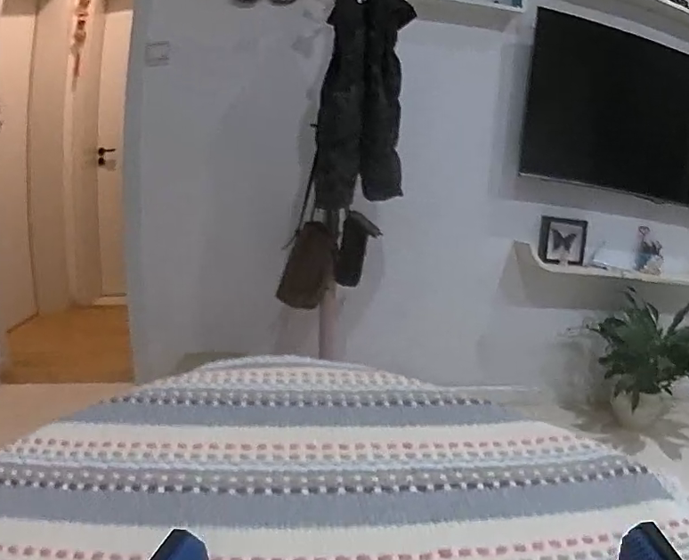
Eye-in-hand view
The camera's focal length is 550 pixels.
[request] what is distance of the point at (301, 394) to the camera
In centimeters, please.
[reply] 50.8cm.
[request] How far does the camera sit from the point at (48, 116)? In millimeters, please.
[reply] 2982mm.
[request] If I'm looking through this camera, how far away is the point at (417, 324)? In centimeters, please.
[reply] 202.7cm.
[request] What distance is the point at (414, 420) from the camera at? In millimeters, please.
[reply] 470mm.
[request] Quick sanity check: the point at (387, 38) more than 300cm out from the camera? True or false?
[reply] False.
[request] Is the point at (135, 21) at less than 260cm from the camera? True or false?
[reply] True.
